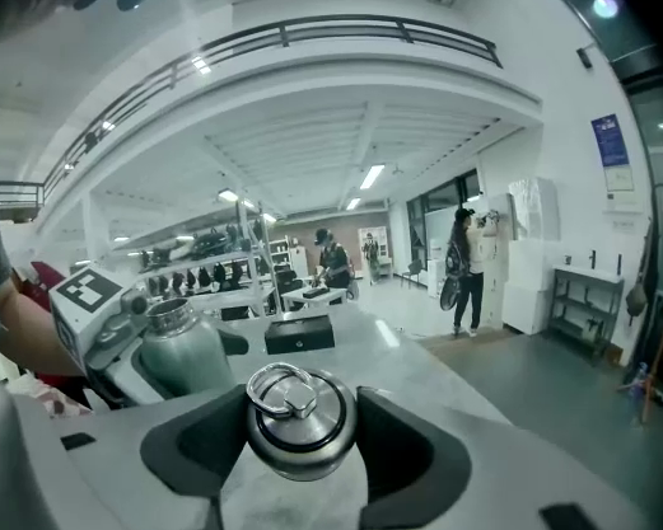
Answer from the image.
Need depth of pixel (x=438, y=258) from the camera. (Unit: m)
4.24 m

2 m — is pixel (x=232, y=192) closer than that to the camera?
no

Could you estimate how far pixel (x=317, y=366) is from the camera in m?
0.53 m

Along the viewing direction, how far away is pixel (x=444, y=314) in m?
3.14 m

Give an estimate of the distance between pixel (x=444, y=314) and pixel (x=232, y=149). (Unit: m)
4.23 m

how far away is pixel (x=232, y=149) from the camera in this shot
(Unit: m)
2.30 m

